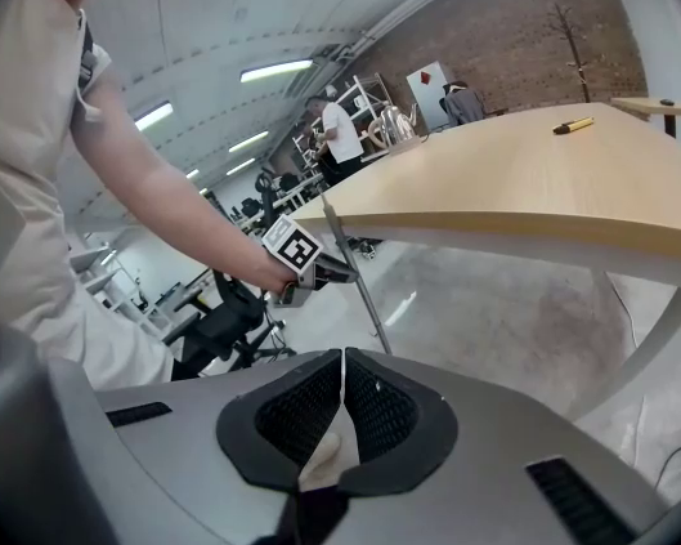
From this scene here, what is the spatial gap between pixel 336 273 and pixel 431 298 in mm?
767

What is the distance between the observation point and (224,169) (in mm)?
4224

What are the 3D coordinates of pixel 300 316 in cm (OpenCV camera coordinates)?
(-28.2, 31.2, 136.3)

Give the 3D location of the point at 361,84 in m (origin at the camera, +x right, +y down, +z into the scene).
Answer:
(0.290, -2.588, 2.015)

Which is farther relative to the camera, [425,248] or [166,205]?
[425,248]

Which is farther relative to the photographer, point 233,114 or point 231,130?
point 231,130

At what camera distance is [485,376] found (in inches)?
22.11

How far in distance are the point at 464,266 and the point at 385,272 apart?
0.49m

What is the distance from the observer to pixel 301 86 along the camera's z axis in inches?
101.06

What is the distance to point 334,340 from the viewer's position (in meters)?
1.06

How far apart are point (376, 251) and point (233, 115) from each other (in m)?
3.54

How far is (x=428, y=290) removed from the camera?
1.00 metres

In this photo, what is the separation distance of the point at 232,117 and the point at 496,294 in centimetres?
433.9

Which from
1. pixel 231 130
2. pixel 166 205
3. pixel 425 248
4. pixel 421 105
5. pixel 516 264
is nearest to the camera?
pixel 166 205

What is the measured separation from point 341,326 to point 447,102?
214.8 centimetres

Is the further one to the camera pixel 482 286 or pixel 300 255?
pixel 482 286

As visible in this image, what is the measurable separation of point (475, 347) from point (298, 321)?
1.07 m

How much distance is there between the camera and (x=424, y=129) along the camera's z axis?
7.400ft

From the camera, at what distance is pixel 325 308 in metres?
1.31

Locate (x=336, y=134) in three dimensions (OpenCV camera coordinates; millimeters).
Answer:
(-35, -1245, 1527)

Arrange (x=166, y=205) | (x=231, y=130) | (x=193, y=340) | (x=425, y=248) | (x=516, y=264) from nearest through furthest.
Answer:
1. (x=166, y=205)
2. (x=193, y=340)
3. (x=516, y=264)
4. (x=425, y=248)
5. (x=231, y=130)

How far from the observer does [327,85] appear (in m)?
2.62

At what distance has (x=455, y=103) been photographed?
4.224 ft
